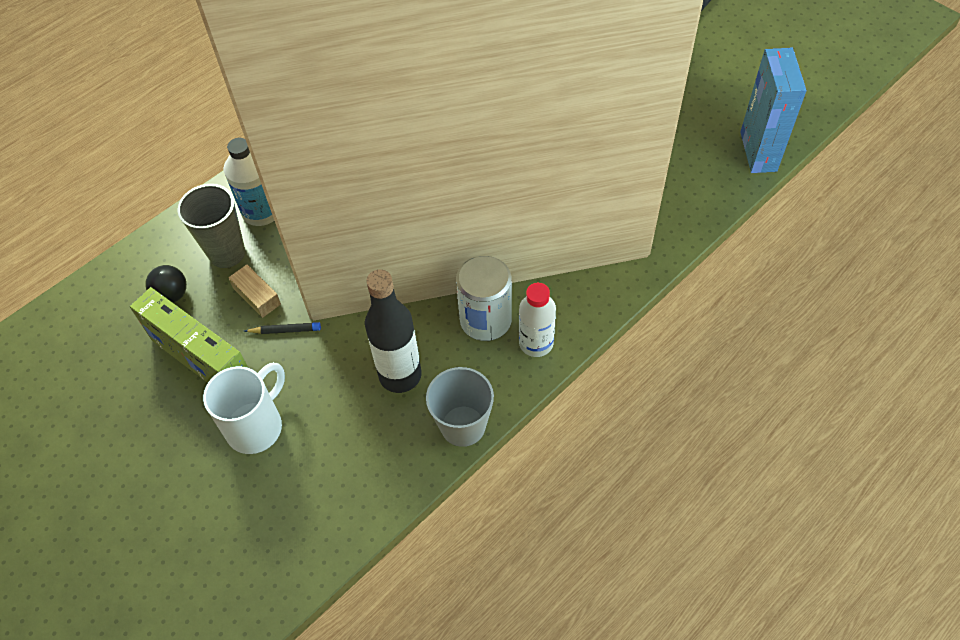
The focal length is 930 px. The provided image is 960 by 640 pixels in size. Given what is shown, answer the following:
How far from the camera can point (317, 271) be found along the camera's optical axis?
124.3 cm

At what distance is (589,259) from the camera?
4.437 ft

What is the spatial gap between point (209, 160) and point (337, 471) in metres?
1.681

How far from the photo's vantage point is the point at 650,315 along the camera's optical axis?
7.645ft

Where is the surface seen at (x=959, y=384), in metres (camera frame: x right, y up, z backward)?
(1.134, -0.153, -2.201)

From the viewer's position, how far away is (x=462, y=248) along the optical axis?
49.86 inches

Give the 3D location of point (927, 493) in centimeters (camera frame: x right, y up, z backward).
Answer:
(99.2, -38.5, -206.3)

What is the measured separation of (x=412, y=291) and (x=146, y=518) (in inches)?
18.25

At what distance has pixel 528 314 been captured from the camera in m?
1.218

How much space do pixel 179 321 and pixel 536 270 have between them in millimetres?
499

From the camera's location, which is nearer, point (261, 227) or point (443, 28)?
point (443, 28)

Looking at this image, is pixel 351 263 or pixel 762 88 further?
pixel 762 88

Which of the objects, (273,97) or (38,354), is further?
(38,354)

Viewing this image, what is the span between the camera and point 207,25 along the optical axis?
2.915 feet

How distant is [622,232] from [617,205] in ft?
0.215

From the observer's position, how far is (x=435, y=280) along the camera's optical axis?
1317mm

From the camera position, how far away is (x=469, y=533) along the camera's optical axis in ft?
6.724
